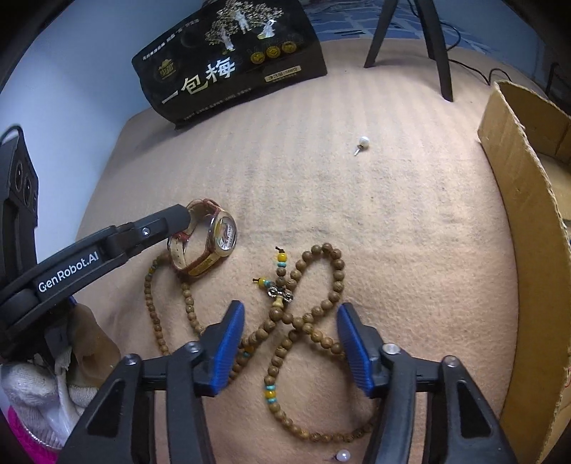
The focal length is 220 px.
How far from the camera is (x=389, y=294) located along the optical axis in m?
0.114

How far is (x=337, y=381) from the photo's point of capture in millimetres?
106

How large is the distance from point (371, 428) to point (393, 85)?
1.010ft

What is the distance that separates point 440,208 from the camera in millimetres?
119

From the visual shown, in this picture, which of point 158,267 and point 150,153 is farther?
point 150,153

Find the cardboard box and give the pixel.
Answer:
[528, 221]

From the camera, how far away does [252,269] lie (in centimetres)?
14.8

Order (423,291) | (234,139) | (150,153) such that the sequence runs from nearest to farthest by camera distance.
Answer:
(423,291)
(234,139)
(150,153)

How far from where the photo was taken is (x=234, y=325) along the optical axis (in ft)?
0.312

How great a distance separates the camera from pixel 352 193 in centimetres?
14.4

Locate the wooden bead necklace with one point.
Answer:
(303,321)

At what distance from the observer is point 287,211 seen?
0.155 meters

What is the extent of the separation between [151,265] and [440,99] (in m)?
0.348

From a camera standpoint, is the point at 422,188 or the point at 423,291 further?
the point at 422,188

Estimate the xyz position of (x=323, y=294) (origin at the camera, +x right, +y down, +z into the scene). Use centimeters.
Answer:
(2.2, 2.7, 12.6)

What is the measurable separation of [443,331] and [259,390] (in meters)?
0.116

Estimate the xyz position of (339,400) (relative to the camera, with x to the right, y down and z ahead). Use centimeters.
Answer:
(3.0, 8.7, 10.1)

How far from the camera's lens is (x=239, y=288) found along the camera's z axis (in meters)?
0.146

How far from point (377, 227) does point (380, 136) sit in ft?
0.285
